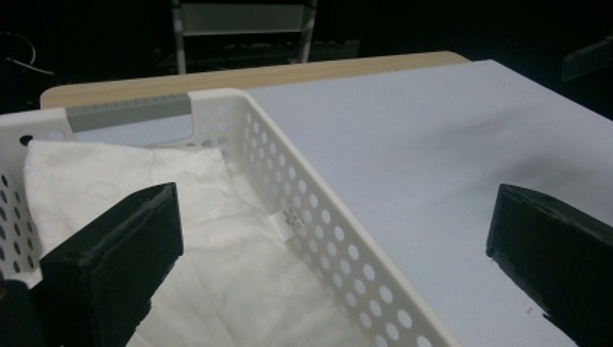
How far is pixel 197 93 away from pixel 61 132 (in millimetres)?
94

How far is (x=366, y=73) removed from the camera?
0.570m

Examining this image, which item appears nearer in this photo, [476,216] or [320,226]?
[320,226]

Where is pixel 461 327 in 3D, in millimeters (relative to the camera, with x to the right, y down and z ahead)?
(111, 110, 222)

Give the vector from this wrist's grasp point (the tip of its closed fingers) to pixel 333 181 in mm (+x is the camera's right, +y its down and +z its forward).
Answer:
(17, 0, 200)

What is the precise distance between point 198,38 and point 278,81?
1741 mm

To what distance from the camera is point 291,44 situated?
88.08 inches

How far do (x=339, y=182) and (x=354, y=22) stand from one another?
2.254 meters

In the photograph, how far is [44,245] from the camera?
16.9cm

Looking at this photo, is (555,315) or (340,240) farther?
(340,240)

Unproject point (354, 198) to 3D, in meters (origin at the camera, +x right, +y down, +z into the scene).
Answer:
(0.046, 0.024, 0.300)

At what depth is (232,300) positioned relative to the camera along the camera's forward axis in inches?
7.42

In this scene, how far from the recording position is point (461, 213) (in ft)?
1.013

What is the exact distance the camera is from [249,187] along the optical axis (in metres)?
0.280

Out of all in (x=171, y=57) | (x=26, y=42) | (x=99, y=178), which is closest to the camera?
(x=99, y=178)

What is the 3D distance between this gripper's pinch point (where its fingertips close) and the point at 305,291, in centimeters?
10.6

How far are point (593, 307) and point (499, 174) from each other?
352 millimetres

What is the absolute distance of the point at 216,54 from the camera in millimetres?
1966

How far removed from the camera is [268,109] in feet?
1.273

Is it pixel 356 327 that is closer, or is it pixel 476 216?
pixel 356 327

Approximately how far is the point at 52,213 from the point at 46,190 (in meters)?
0.016

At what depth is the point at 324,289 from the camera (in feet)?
0.650

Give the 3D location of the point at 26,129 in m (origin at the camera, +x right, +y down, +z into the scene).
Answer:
(-0.175, -0.028, 0.195)

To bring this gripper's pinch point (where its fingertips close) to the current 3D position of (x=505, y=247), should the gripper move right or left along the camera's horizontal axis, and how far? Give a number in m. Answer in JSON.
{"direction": "right", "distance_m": 0.042}

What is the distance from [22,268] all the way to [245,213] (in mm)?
131

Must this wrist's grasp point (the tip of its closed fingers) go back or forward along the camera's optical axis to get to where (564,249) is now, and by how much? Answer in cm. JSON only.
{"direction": "back", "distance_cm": 4.6}

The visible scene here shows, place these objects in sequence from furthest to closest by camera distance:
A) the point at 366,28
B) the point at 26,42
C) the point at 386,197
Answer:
1. the point at 366,28
2. the point at 26,42
3. the point at 386,197
